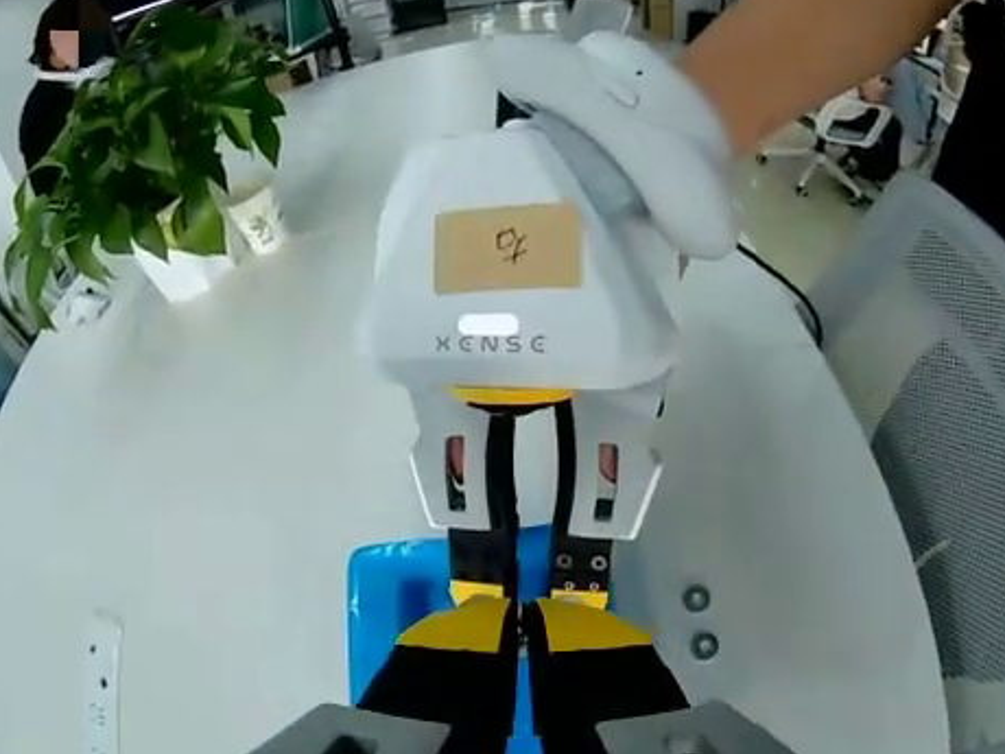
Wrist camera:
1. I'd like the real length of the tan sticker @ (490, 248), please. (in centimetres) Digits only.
2.5
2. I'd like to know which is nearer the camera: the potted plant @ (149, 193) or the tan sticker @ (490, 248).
tan sticker
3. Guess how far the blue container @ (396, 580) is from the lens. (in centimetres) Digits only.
22.9
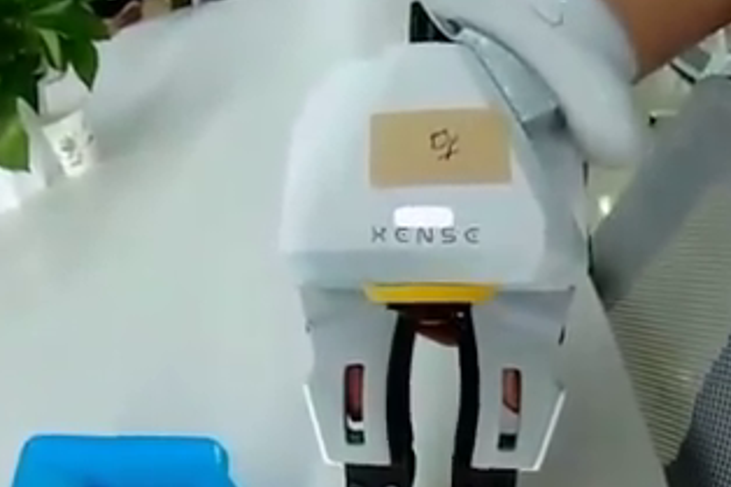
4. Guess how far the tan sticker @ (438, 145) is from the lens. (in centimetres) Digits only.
8.6
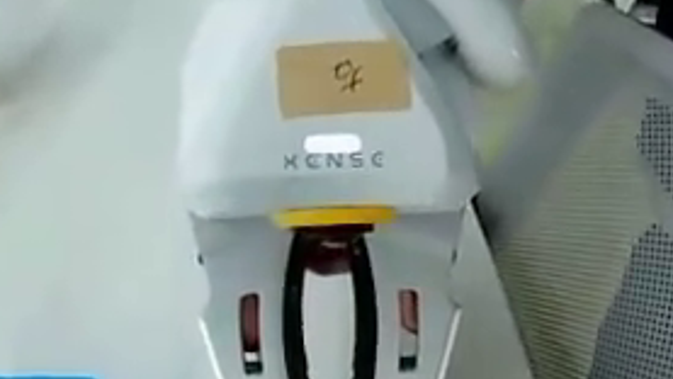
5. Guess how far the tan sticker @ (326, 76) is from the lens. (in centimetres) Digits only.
9.5
